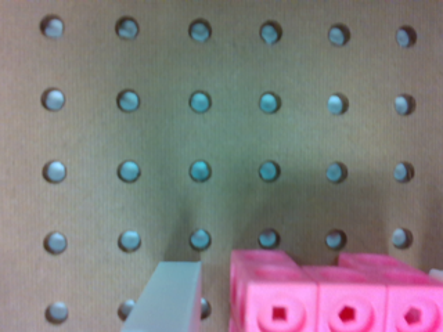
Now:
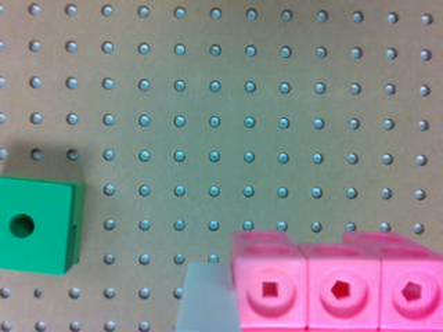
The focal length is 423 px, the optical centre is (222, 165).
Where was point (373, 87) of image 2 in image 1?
out of view
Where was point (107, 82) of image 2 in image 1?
out of view
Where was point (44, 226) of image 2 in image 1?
out of view
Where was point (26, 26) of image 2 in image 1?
out of view
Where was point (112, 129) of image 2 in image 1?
out of view
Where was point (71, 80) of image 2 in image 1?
out of view
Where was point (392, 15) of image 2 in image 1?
out of view
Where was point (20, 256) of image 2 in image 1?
out of view
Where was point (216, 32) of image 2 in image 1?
out of view
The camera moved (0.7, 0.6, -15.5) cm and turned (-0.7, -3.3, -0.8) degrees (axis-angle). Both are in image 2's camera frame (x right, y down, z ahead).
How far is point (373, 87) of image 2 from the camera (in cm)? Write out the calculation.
Same point in image 1: out of view, so can't triangulate
Depth by eye ≈ 30.9 cm
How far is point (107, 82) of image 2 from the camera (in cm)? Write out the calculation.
Same point in image 1: out of view, so can't triangulate
Depth by eye ≈ 30.5 cm
